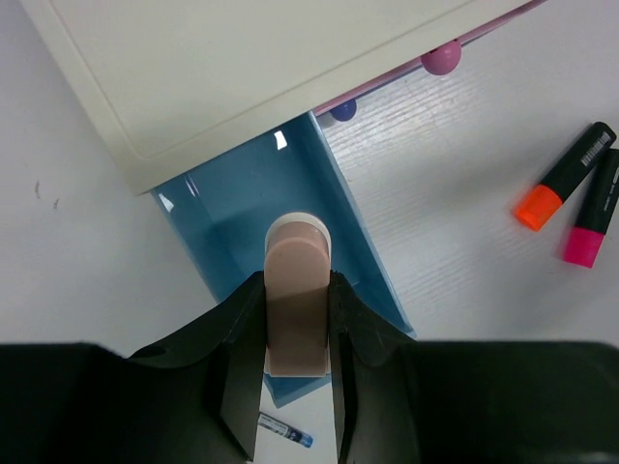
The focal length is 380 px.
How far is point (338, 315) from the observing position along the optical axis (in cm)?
9.8

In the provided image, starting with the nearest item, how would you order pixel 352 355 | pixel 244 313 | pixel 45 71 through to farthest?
pixel 352 355, pixel 244 313, pixel 45 71

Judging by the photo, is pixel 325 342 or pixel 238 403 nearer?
pixel 238 403

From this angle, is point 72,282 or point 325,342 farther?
point 72,282

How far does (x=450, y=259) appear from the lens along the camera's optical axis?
33.6 centimetres

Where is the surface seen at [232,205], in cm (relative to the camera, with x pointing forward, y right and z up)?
(23.0, -4.9, 1.6)

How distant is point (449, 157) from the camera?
318mm

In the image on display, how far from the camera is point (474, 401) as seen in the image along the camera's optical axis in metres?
0.031

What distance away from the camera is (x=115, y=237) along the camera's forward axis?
30.2 centimetres

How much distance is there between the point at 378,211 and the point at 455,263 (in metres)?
0.086

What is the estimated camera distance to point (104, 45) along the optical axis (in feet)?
0.443

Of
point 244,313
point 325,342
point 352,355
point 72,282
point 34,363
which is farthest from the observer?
point 72,282

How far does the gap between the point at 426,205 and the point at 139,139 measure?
0.801ft

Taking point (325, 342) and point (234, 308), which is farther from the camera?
point (325, 342)

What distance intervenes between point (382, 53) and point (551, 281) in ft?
1.007

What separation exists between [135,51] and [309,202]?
0.410 feet

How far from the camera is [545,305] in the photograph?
1.165ft

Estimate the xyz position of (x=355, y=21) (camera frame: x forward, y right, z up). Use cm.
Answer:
(14.2, 1.6, 8.0)

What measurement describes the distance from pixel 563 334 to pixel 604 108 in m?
0.210

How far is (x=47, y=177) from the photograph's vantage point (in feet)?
0.946

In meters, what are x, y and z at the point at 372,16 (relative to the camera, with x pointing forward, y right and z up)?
(0.142, 0.023, 0.082)

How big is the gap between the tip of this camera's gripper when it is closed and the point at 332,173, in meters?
0.050

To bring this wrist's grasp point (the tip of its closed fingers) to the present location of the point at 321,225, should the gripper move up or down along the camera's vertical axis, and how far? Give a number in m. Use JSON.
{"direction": "up", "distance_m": 0.021}

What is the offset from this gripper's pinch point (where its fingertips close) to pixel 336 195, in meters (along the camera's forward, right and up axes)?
(0.036, 0.018, 0.036)

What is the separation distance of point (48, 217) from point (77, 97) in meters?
0.203

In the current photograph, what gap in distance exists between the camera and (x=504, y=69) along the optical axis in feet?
1.014

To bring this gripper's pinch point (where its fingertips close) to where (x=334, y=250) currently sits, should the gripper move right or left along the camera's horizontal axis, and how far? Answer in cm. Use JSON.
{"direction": "right", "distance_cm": 2.0}
